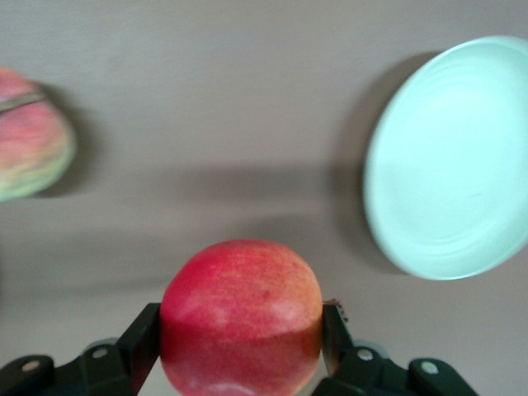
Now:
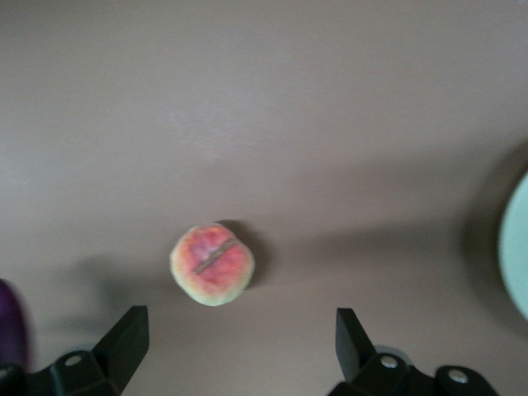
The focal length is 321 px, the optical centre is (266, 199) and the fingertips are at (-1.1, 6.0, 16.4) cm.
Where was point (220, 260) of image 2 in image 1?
[5, 117]
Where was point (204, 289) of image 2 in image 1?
out of view
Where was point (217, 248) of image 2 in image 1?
[4, 100]
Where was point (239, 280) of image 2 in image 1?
[42, 157]
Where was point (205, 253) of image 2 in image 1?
out of view
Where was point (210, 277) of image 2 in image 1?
out of view
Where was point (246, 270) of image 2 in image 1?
[57, 147]
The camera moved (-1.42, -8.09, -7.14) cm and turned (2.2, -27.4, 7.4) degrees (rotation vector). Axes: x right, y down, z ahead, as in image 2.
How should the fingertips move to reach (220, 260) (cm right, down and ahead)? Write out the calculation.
Same point in image 1: (5, 117)
Lens distortion: small
With the camera's turn undone = (5, 117) rotated by (-2.2, 27.4, -7.4) degrees = (195, 164)
Shift in y = 164 - 260 = -96 px
Pixels from centre = 164 - 199 = -35 px
Depth = (focal length * move down - pixels from centre * move ahead) / shift = (321 * (-8.09) - (-35) * (-7.14)) / (-96) = (-2596.89 - 249.9) / (-96) = -2846.79 / (-96) = 29.7 cm
Right of the camera = (x - centre x) * depth / focal length = (220 - 266) * 29.7 / 321 = -4.3 cm
Down from the camera = (y - centre y) * depth / focal length = (260 - 199) * 29.7 / 321 = 5.6 cm
Offset = (right, down, depth) - fingertips = (-4.3, 5.6, 29.7) - (-1.1, 6.0, 16.4) = (-3.2, -0.4, 13.3) cm
Between the fingers? no
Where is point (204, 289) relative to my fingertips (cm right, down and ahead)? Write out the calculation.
Same point in image 1: out of view, so can't triangulate
Depth by eye ~ 29.1 cm
Right of the camera = (x - centre x) * depth / focal length = (204 - 266) * 29.1 / 321 = -5.6 cm
Down from the camera = (y - centre y) * depth / focal length = (289 - 199) * 29.1 / 321 = 8.2 cm
Offset = (right, down, depth) - fingertips = (-5.6, 8.2, 29.1) - (-1.1, 6.0, 16.4) = (-4.5, 2.2, 12.7) cm
Between the fingers? no
